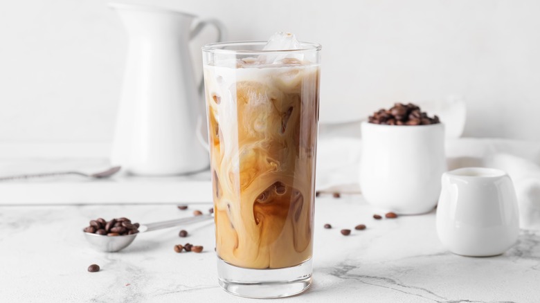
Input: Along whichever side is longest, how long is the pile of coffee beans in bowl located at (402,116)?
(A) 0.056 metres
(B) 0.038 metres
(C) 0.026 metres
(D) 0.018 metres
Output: (A)
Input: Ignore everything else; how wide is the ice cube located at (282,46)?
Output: 0.027 metres
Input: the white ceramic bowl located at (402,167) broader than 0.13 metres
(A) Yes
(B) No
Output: (B)
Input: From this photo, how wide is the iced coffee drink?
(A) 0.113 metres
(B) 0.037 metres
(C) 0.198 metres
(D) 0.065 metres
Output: (D)
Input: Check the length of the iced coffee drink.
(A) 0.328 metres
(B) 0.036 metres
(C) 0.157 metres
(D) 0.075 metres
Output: (C)
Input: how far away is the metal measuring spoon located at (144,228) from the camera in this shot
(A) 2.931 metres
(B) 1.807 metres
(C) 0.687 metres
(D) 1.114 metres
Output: (C)
